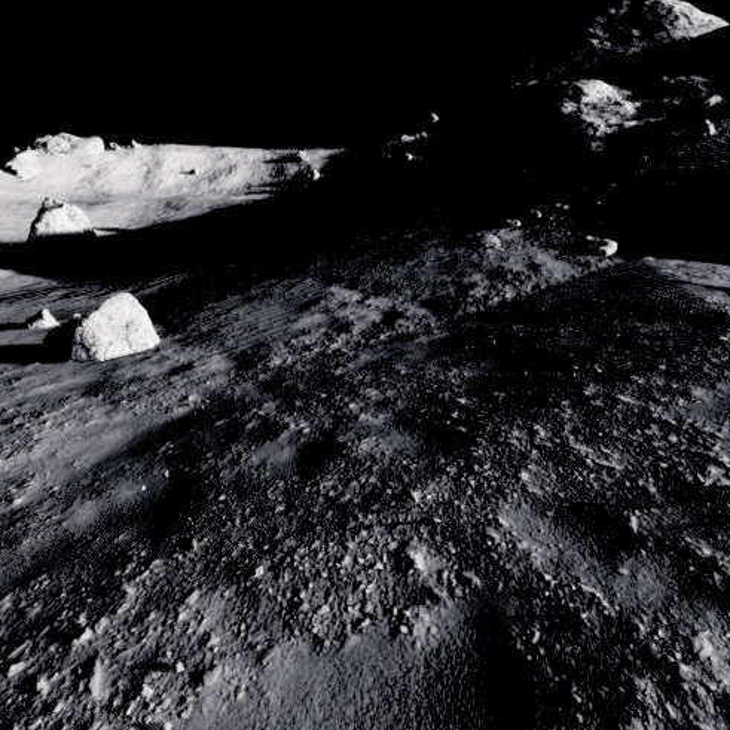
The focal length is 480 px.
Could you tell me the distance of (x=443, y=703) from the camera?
177cm

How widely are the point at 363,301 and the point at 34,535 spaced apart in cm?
793

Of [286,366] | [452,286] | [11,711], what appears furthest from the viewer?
[452,286]

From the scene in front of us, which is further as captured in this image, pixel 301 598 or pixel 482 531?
pixel 482 531

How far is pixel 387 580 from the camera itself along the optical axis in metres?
2.38

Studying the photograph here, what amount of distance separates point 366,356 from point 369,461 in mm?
3410

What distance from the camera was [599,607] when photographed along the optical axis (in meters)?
2.17

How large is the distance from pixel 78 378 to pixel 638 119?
85.9ft

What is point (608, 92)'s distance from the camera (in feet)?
84.0

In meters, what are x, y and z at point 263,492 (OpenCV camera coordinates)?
(-0.74, 0.93, 3.30)

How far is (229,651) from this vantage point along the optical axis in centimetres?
200

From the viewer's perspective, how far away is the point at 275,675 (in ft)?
6.21

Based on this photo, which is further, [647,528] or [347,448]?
[347,448]

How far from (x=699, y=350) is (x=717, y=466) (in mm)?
2303

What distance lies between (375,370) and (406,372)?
43 cm

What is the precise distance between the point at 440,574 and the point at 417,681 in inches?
23.9

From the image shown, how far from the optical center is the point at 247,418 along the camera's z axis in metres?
4.86

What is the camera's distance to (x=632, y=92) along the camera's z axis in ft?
86.7

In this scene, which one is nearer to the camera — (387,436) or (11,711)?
(11,711)

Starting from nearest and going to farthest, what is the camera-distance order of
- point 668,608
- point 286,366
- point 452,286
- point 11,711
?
point 11,711 → point 668,608 → point 286,366 → point 452,286

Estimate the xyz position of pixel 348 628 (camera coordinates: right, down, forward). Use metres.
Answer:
(-0.08, 1.23, 2.11)

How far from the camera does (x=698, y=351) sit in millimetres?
4994

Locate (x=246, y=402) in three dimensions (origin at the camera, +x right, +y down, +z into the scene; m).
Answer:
(-1.40, 0.45, 5.40)
